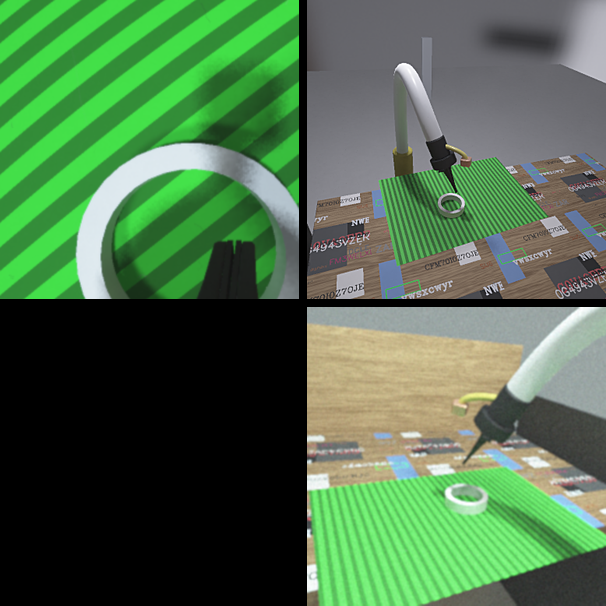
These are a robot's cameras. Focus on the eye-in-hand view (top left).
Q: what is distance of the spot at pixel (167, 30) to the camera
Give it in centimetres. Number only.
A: 20.7
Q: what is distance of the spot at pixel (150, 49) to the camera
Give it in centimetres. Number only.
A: 20.8
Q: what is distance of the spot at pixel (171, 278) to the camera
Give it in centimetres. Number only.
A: 20.2
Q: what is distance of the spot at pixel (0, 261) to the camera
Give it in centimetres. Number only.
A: 21.1
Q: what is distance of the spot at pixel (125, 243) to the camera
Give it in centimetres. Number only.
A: 20.5
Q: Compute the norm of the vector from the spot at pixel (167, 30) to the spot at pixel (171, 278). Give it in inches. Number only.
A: 4.5
